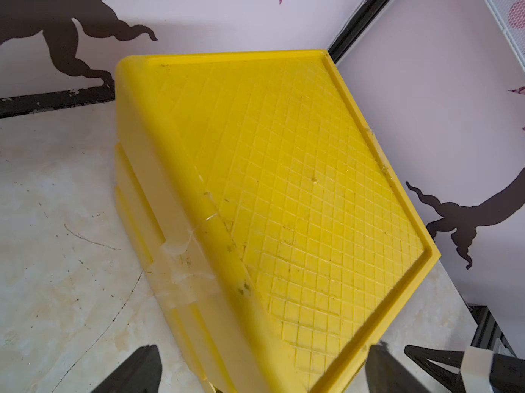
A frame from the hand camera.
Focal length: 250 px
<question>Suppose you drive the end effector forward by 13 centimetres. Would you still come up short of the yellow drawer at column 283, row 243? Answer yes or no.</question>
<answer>No.</answer>
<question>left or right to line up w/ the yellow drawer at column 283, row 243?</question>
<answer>right</answer>
